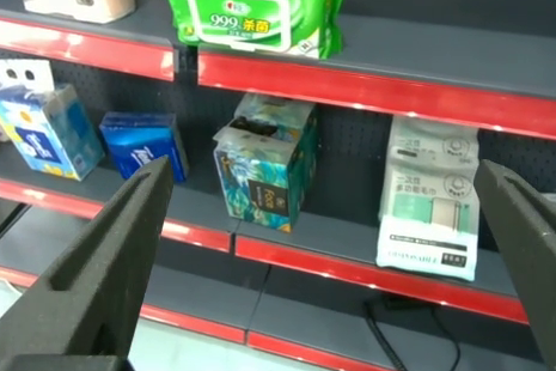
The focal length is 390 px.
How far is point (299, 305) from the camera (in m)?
1.070
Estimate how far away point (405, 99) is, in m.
0.445
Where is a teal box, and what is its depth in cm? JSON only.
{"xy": [266, 165], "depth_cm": 65.3}
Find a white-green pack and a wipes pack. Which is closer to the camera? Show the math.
White-green pack: pixel (429, 207), depth ≈ 72.7 cm
Wipes pack: pixel (256, 8), depth ≈ 41.4 cm
Compare the depths: 41.4 < 72.7
Closer: wipes pack
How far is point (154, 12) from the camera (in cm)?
53.0
